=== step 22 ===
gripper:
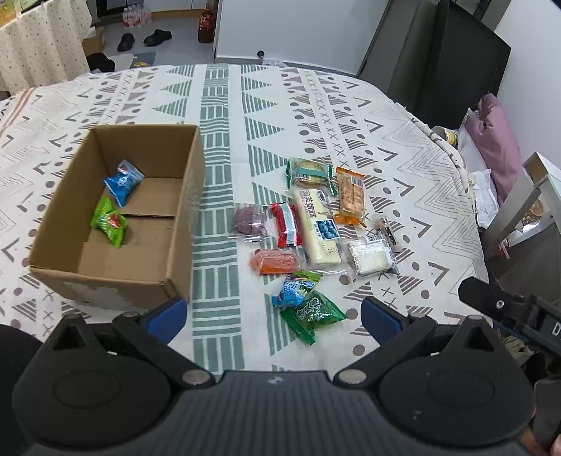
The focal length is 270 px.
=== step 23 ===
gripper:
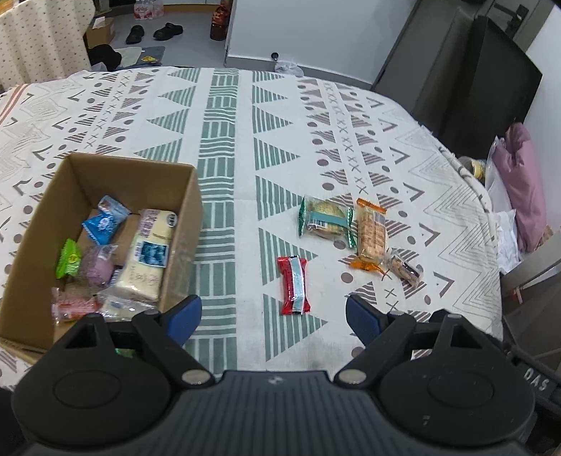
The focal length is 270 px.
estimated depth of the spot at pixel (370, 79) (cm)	143.6
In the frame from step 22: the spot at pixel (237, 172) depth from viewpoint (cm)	39.4
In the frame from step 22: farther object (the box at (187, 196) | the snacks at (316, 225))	snacks
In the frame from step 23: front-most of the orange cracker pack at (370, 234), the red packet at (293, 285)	red packet
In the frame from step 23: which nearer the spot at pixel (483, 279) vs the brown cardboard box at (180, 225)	brown cardboard box at (180, 225)
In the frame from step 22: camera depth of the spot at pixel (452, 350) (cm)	6.2
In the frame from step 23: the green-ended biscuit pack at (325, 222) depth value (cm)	33.2
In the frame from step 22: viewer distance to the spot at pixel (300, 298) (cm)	27.9
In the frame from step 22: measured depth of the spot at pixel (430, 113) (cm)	62.4
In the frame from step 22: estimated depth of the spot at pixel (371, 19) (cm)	116.0
